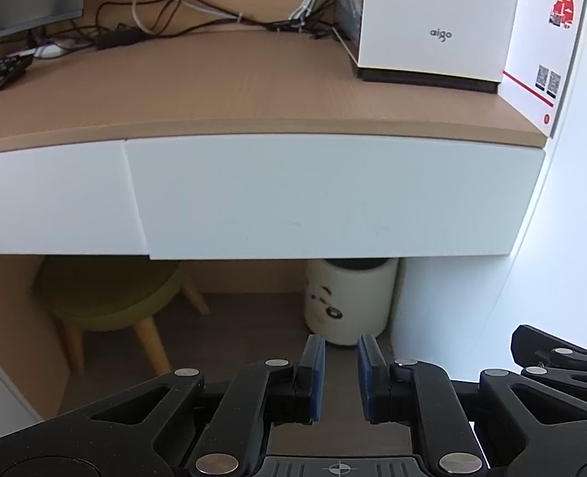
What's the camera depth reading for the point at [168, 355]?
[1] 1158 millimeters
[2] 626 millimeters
1
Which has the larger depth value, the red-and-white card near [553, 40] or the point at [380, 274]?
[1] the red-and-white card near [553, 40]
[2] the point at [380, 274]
2
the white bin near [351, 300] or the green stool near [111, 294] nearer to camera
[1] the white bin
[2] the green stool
2
